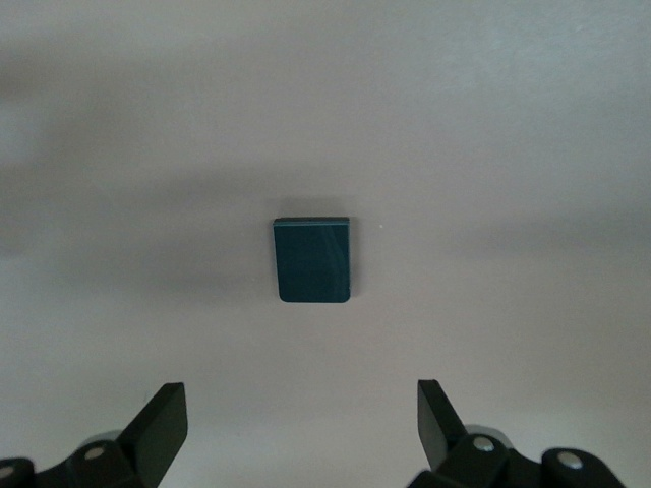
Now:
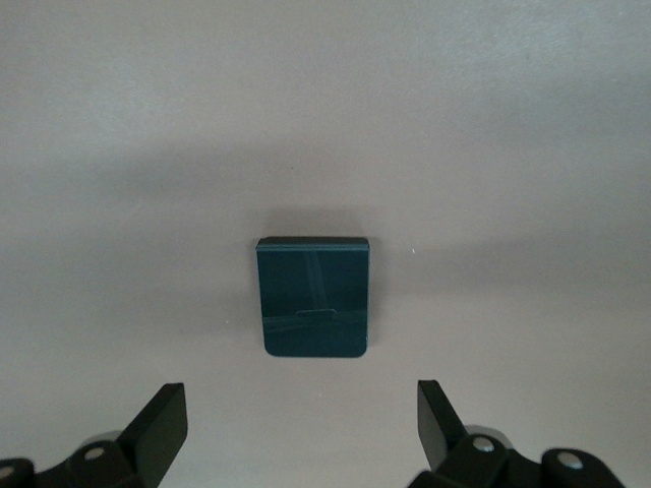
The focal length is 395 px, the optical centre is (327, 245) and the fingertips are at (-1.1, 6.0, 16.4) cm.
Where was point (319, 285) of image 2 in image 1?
[316, 250]
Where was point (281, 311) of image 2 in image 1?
[290, 270]
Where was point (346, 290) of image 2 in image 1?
[334, 254]
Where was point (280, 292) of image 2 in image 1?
[289, 256]
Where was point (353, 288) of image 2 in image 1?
[339, 252]
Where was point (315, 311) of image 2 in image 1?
[314, 269]
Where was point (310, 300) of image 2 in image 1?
[310, 261]
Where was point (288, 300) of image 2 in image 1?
[295, 261]
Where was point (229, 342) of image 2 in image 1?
[253, 293]
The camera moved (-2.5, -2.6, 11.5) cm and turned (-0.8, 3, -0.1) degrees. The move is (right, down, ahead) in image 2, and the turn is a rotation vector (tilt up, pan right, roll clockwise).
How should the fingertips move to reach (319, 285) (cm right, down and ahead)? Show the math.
Match in image 1: (316, 250)
Lens distortion: small
With the camera's turn undone = (316, 250) rotated by (0.8, -3, 0.1) degrees = (295, 244)
Parallax in y = 244 − 285 = -41 px
Pixels from centre = 244 − 245 = -1 px
Depth = (focal length × move down − pixels from centre × move ahead) ÷ parallax = (395 × (-2.6) − (-1) × 11.5) ÷ (-41) = (-1027 − (-11.5)) ÷ (-41) = -1015.5 ÷ (-41) = 24.8 cm
Right of the camera = (x − centre x) × depth ÷ focal length = (319 − 327) × 24.8 ÷ 395 = -0.5 cm
Down from the camera = (y − centre y) × depth ÷ focal length = (285 − 245) × 24.8 ÷ 395 = 2.5 cm
Offset = (right, down, depth) − fingertips = (-0.5, 2.5, 24.8) − (-1.1, 6.0, 16.4) = (0.6, -3.5, 8.4) cm
If I closed now, would that point be between the fingertips? no
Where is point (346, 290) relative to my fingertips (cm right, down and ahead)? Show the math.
Match in image 1: (334, 254)
Lens distortion: small
With the camera's turn undone = (334, 254) rotated by (0.8, -3, 0.1) degrees = (313, 248)
Parallax in y = 248 − 290 = -42 px
Pixels from centre = 248 − 245 = 3 px
Depth = (focal length × move down − pixels from centre × move ahead) ÷ parallax = (395 × (-2.6) − 3 × 11.5) ÷ (-42) = (-1027 − 34.5) ÷ (-42) = -1061.5 ÷ (-42) = 25.3 cm
Right of the camera = (x − centre x) × depth ÷ focal length = (346 − 327) × 25.3 ÷ 395 = 1.2 cm
Down from the camera = (y − centre y) × depth ÷ focal length = (290 − 245) × 25.3 ÷ 395 = 2.9 cm
Offset = (right, down, depth) − fingertips = (1.2, 2.9, 25.3) − (-1.1, 6.0, 16.4) = (2.3, -3.1, 8.9) cm
If I closed now, would that point be between the fingertips? no
